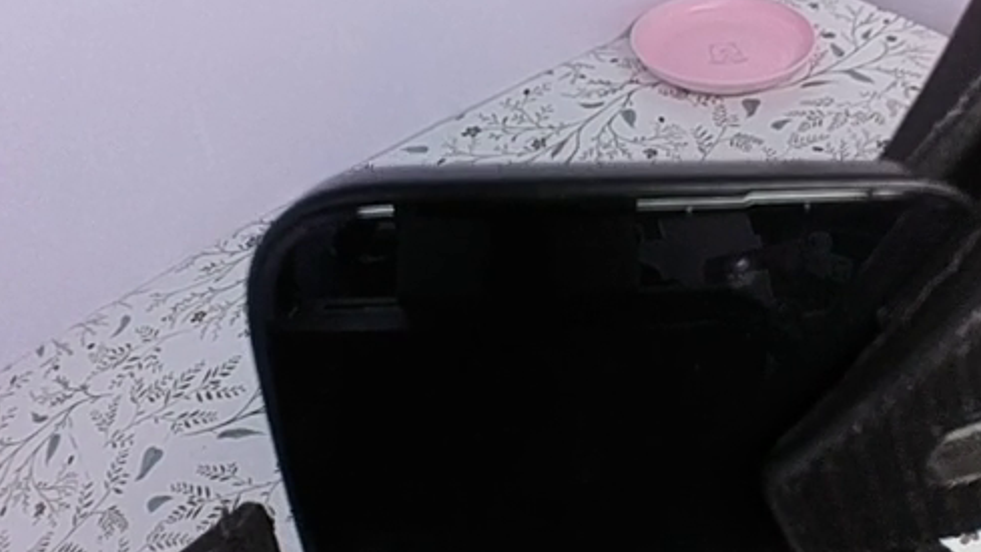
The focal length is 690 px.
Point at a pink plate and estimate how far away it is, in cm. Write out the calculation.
Location: (709, 43)
Edges: (632, 44), (813, 44)
Span in the image = 813 - 632 = 181 px
Actual span ≈ 19.3 cm
Distance from the camera = focal length · actual span / span in the image = 690 · 19.3 / 181 = 73.6 cm
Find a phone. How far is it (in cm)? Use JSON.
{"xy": [534, 374], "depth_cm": 6.2}
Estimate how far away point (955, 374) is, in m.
0.052
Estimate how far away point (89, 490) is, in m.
0.408
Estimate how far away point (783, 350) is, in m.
0.062
